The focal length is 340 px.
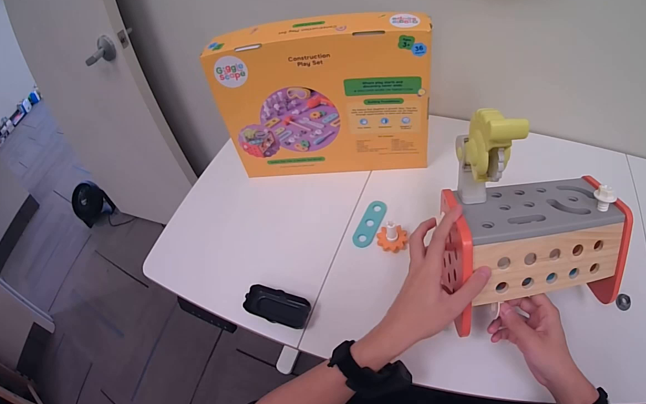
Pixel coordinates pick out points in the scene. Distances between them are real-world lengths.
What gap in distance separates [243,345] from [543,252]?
1180 mm

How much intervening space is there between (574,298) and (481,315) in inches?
6.86

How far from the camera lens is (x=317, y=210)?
66.5cm

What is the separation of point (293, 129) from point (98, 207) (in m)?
1.829

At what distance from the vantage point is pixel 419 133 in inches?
24.08

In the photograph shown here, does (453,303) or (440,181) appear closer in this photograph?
(453,303)

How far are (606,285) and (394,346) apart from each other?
0.360 meters

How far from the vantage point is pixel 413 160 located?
67.1cm

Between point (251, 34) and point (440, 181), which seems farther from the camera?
point (440, 181)

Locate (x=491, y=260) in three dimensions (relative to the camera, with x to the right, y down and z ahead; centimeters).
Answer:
(19.0, 6.9, 35.3)

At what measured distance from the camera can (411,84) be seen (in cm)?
53.3

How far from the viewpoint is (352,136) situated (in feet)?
2.124

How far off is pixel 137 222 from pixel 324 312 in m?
1.687

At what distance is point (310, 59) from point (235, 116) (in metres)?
0.200

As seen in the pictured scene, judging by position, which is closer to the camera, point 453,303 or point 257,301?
point 453,303

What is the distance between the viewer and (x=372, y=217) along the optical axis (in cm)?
62.8

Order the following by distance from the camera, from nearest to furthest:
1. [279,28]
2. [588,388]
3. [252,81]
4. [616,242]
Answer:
[588,388] < [616,242] < [279,28] < [252,81]

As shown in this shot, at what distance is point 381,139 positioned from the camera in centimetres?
63.9

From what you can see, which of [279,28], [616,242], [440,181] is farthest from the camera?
[440,181]

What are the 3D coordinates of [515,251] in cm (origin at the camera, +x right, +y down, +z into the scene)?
(22.0, 6.1, 34.6)

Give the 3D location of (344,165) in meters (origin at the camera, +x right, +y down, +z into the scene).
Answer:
(0.044, -0.075, 0.705)

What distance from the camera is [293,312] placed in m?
0.527

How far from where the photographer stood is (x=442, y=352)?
17.42 inches
